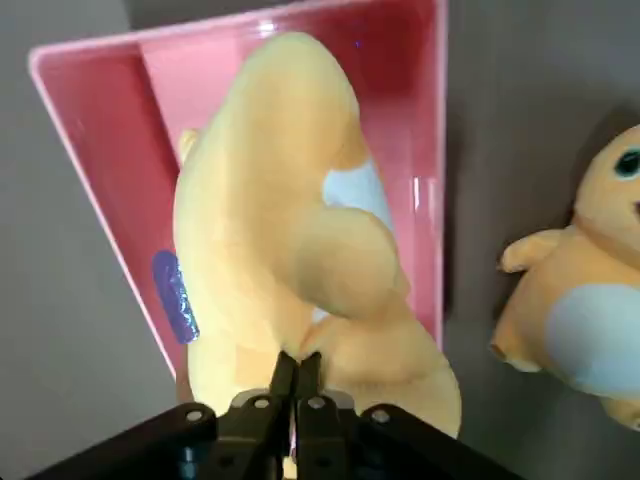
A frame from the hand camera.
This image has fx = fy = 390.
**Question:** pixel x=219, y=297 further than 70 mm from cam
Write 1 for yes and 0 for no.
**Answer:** 1

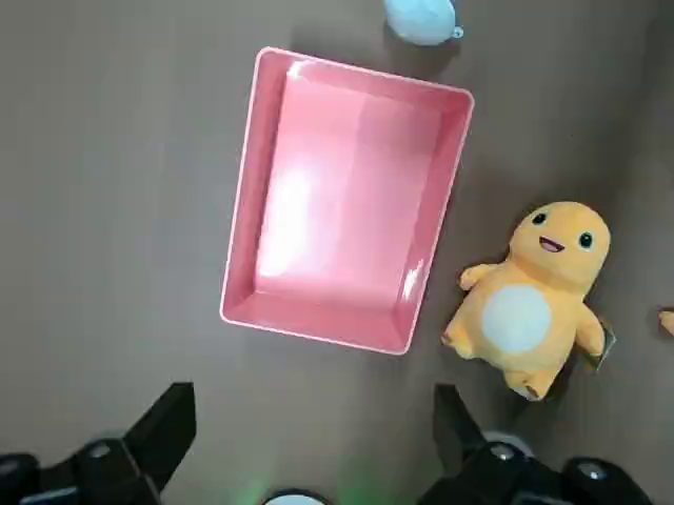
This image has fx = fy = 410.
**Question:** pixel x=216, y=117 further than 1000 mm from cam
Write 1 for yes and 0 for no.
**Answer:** 0

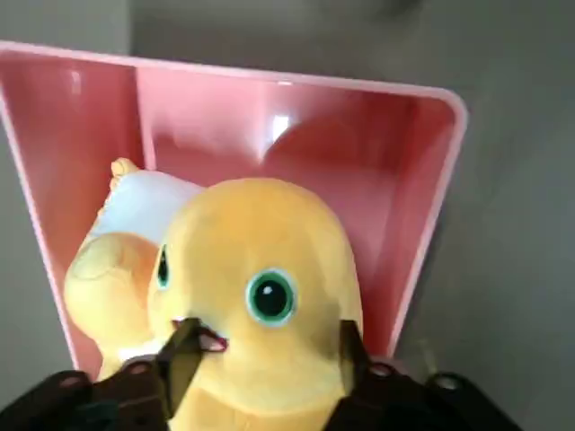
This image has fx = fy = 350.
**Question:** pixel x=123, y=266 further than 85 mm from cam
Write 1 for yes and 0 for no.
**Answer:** 1

